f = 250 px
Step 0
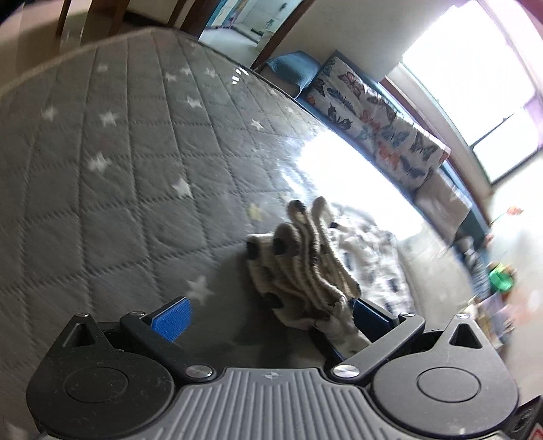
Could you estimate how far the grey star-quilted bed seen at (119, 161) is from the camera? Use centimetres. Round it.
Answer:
20 centimeters
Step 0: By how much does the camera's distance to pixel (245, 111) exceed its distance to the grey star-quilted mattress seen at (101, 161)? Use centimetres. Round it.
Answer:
17 centimeters
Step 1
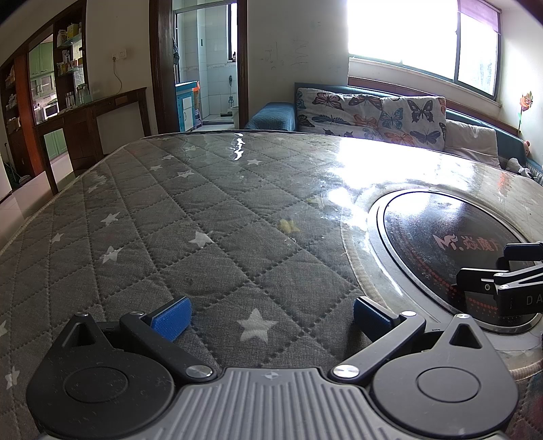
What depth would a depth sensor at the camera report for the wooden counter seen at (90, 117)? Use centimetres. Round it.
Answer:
130 centimeters
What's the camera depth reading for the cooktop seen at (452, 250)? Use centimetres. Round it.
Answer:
21 centimeters
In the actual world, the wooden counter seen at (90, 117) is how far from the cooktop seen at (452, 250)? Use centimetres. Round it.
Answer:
205 centimeters
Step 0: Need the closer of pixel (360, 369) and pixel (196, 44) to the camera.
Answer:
pixel (360, 369)
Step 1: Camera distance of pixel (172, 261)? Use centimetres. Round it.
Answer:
19 centimeters
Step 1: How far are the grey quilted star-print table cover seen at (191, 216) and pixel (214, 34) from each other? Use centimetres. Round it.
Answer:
438 centimeters
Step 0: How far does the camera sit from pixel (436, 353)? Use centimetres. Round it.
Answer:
6 centimeters
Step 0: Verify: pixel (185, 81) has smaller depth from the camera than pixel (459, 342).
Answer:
no
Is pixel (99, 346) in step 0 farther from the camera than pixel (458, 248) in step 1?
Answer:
no
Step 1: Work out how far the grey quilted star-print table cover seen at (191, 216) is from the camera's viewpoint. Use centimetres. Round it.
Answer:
25 centimeters
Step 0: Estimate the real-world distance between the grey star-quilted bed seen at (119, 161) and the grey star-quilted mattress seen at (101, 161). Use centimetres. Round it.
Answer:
2 centimeters
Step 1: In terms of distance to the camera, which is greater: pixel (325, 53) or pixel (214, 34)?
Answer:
pixel (214, 34)
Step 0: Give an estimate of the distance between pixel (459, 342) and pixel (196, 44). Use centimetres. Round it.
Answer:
62 centimeters
